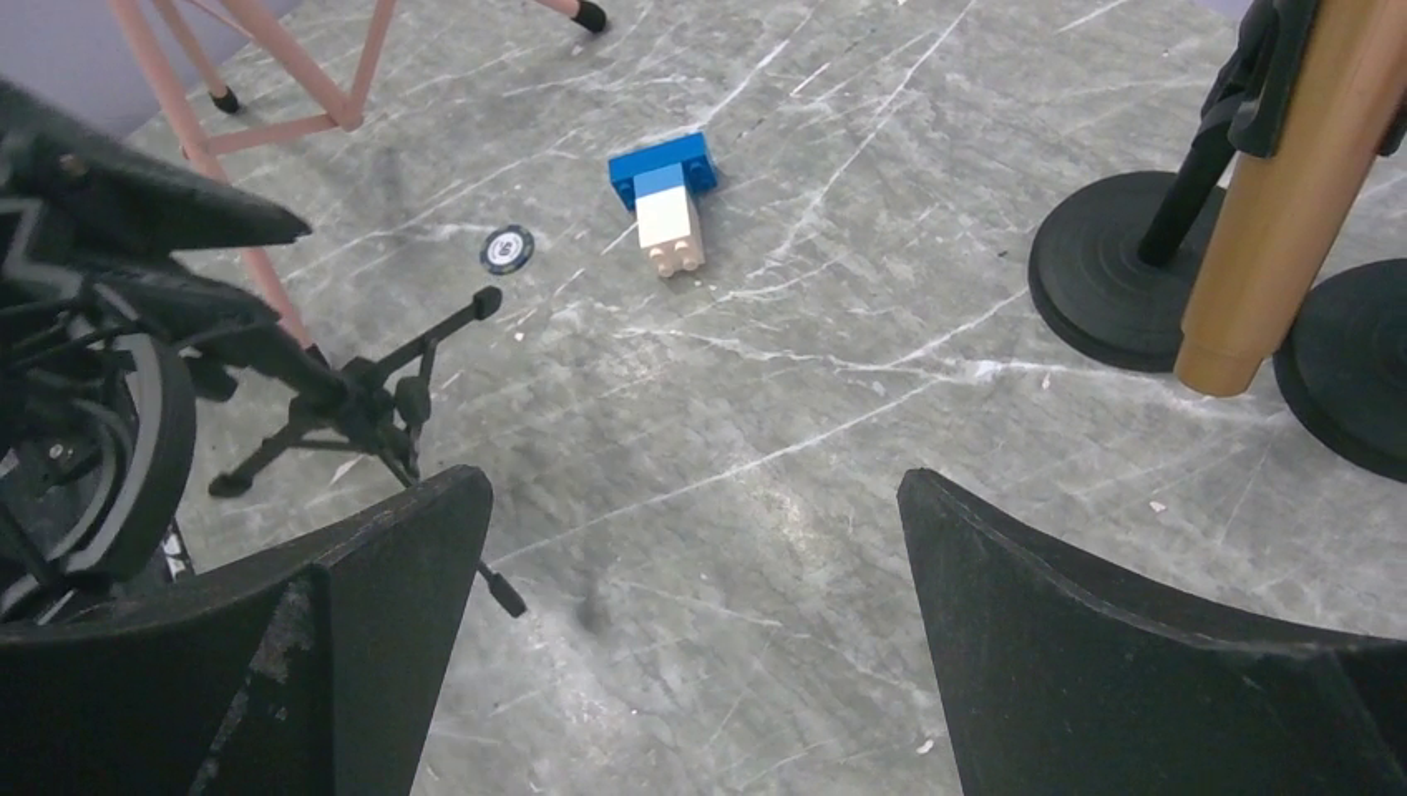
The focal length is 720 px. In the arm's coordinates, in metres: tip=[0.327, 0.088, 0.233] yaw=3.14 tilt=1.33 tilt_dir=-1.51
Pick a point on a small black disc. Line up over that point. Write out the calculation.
Small black disc: pixel (505, 249)
Spot straight below the gripper: (823, 631)
Offset right in the picture ~ -0.203 m
Offset up in the picture ~ 0.260 m
Picture right, in the arm's axes = (cos(yaw), sin(yaw)) = (cos(3.14), sin(3.14)) = (-1.000, 0.002)
Picture up, in the arm's axes = (-sin(yaw), cos(yaw)) = (-0.002, -1.000)
Move = offset right * picture right + offset up * picture up = -0.203 * (-1.000, 0.002) + 0.260 * (-0.002, -1.000) = (0.202, -0.260) m
Goal = tip + move = (0.327, 0.088) + (0.202, -0.260) = (0.529, -0.172) m
Length of the move = sqrt(0.202**2 + (-0.260)**2) = 0.329 m
Lined up before moving (within 0.02 m)? 0.329 >= 0.02, so no
